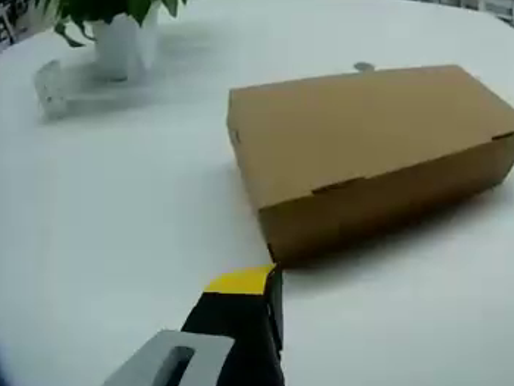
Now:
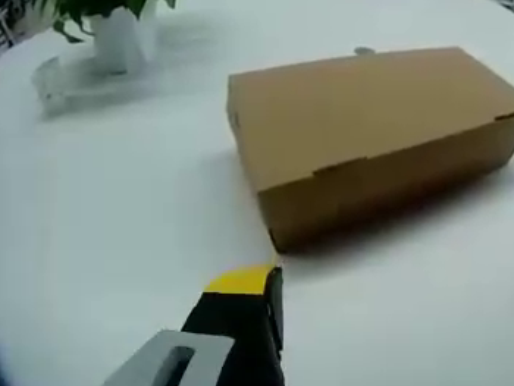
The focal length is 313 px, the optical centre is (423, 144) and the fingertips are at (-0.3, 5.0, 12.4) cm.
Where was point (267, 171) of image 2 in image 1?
[269, 188]
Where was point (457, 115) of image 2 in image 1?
[455, 132]
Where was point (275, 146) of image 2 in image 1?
[276, 162]
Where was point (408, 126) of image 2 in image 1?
[407, 146]
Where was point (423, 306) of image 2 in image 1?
[421, 319]
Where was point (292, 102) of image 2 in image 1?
[293, 118]
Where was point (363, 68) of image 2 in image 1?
[363, 85]
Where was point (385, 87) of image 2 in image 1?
[385, 105]
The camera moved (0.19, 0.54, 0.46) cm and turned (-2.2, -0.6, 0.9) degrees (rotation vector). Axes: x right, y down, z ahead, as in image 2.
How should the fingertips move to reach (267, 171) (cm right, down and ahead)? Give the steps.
Match in image 1: (269, 188)
Lens distortion: too large to triangulate
Depth ≈ 18.8 cm
Right of the camera ≈ -10.3 cm
Down from the camera ≈ 1.8 cm
Offset = (right, down, depth) - fingertips = (-10.3, 1.8, 18.8) - (-0.3, 5.0, 12.4) = (-10.0, -3.2, 6.4) cm
Is that point where the fingertips would close? no
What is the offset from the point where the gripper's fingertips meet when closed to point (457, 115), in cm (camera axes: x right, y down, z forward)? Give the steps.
Match in image 1: (455, 132)
Lens distortion: small
Corrected for the turn = (455, 132) rotated by (2.2, 0.6, -0.9) degrees = (458, 119)
Parallax in y = 119 - 115 = 4 px, too small to triangulate
Depth ≈ 28.5 cm
Right of the camera = (x - centre x) × depth / focal length = (457 - 423) × 28.5 / 313 = 3.1 cm
Down from the camera = (y - centre y) × depth / focal length = (115 - 144) × 28.5 / 313 = -2.6 cm
Offset = (right, down, depth) - fingertips = (3.1, -2.6, 28.5) - (-0.3, 5.0, 12.4) = (3.4, -7.6, 16.1) cm
Is that point where the fingertips would close? no
